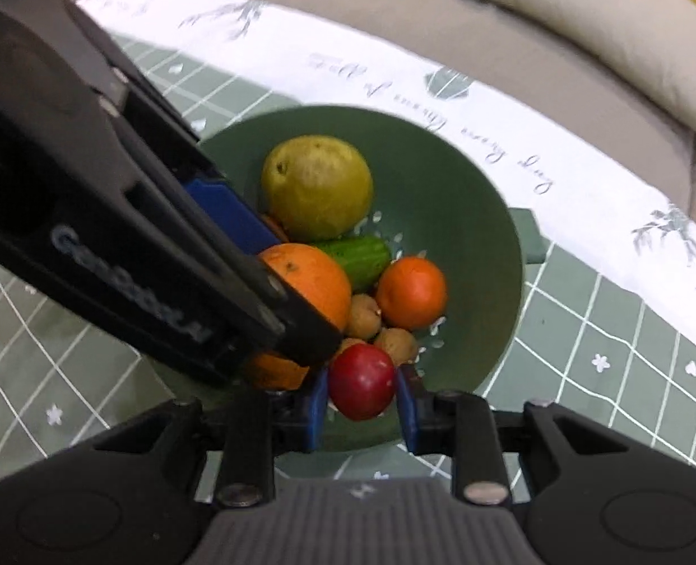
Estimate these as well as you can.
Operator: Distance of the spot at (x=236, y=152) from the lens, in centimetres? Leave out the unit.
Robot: 24
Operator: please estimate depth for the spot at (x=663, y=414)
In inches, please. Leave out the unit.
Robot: 9
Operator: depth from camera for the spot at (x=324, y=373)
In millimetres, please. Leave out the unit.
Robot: 137
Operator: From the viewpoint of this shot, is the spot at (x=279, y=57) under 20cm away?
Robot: no
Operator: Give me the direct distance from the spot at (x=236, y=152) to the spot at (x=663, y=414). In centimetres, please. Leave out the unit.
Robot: 35
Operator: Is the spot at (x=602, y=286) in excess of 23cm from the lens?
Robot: yes
